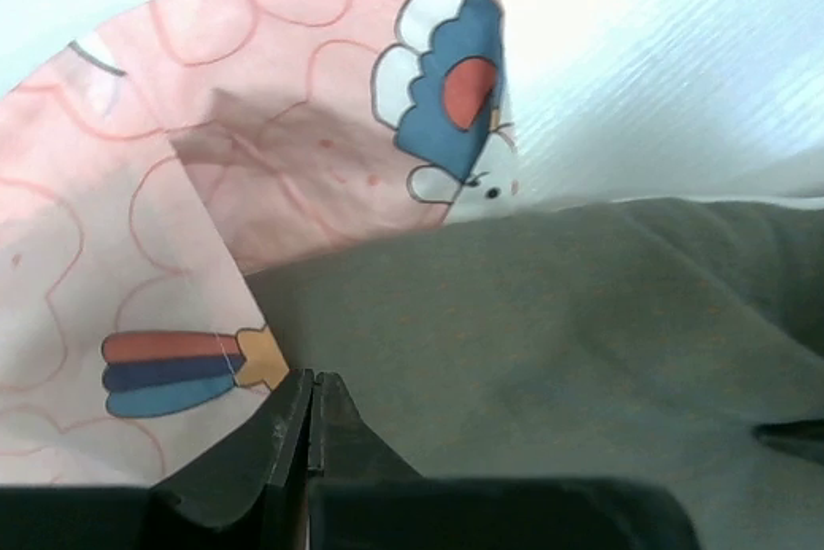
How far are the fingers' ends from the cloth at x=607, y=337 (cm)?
~10.1 cm
